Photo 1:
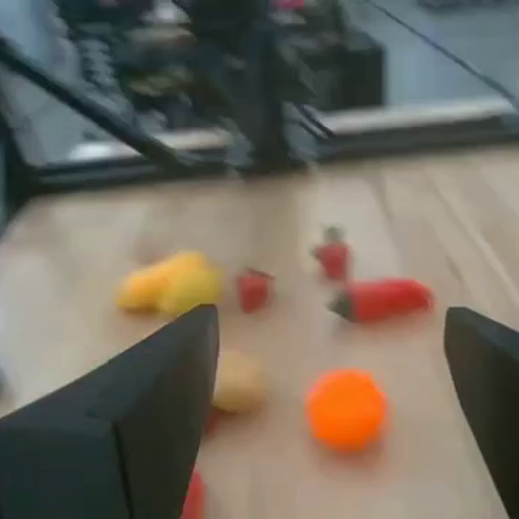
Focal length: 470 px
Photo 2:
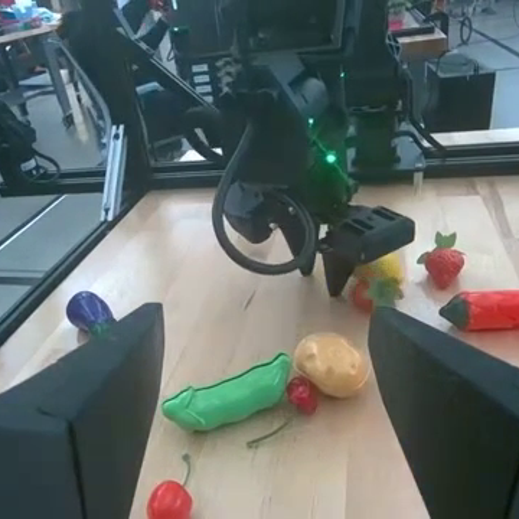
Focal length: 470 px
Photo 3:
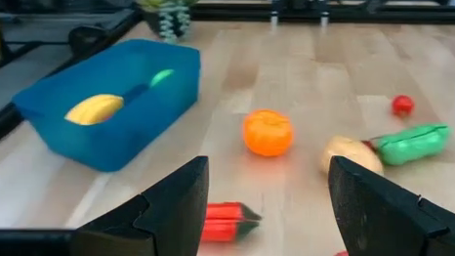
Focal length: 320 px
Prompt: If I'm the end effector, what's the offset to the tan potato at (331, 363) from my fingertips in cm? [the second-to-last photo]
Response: right by 6.2 cm; down by 12.6 cm; forward by 17.8 cm

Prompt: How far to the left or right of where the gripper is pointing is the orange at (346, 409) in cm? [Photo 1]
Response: right by 2.3 cm

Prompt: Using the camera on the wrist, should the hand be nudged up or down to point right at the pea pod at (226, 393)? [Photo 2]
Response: down

